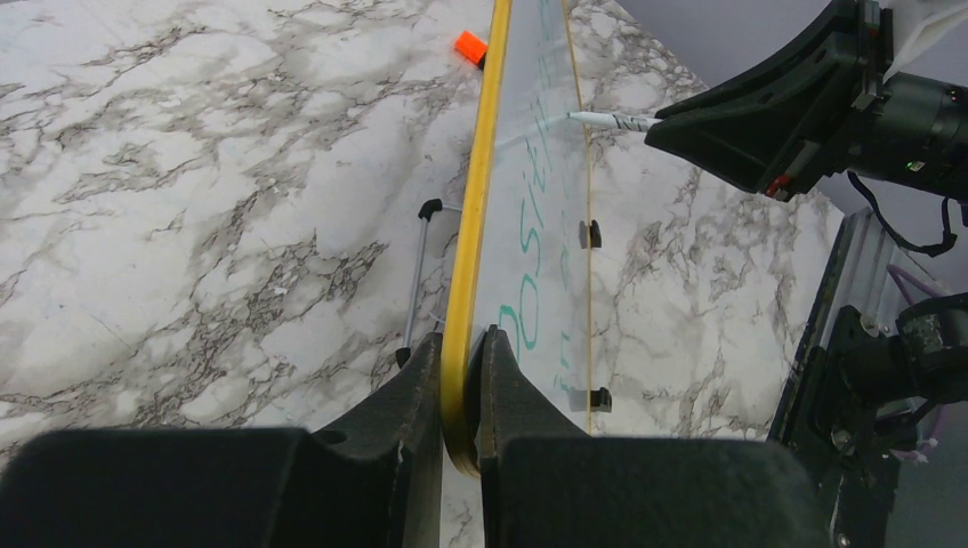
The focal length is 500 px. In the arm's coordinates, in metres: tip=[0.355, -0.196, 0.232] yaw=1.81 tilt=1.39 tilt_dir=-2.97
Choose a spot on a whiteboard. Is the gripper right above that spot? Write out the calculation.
Whiteboard: pixel (529, 297)
Where the gripper would land: (465, 342)
Offset right in the image: about 0.035 m
Offset up in the image: about 0.035 m
Image right, in the arm's axes = (cos(yaw), sin(yaw)) = (cos(1.81), sin(1.81)) = (-0.237, 0.972)
Image up, in the arm's axes = (-sin(yaw), cos(yaw)) = (-0.972, -0.237)
Move = offset right * image right + offset up * image up = 0.035 * (-0.237, 0.972) + 0.035 * (-0.972, -0.237) = (-0.042, 0.026) m
Target = tip + move = (0.355, -0.196) + (-0.042, 0.026) = (0.313, -0.170) m
Distance to move = sqrt((-0.042)^2 + 0.026^2) = 0.049 m
Lined up (within 0.02 m)? 0.049 >= 0.02, so no
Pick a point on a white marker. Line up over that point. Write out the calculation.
White marker: pixel (636, 122)
Where the gripper would land: (465, 342)
Offset right in the image: about 0.144 m
Offset up in the image: about 0.210 m
Image right, in the arm's axes = (cos(yaw), sin(yaw)) = (cos(1.81), sin(1.81)) = (-0.237, 0.972)
Image up, in the arm's axes = (-sin(yaw), cos(yaw)) = (-0.972, -0.237)
Move = offset right * image right + offset up * image up = 0.144 * (-0.237, 0.972) + 0.210 * (-0.972, -0.237) = (-0.238, 0.090) m
Target = tip + move = (0.355, -0.196) + (-0.238, 0.090) = (0.117, -0.106) m
Distance to move = sqrt((-0.238)^2 + 0.090^2) = 0.254 m
Lined up before moving (within 0.02 m)? 0.254 >= 0.02, so no
